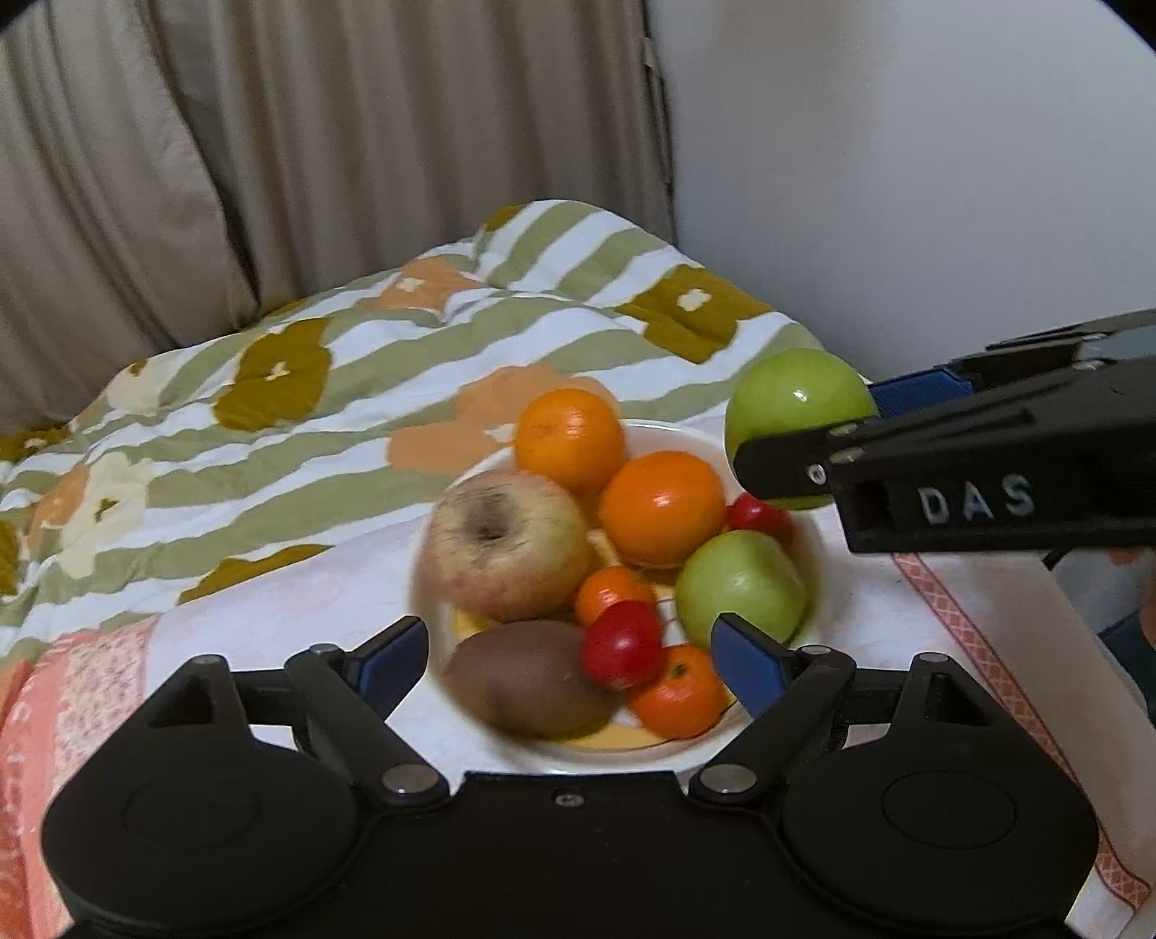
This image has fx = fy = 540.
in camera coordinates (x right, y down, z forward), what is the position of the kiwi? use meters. (-0.019, 0.067, 0.199)
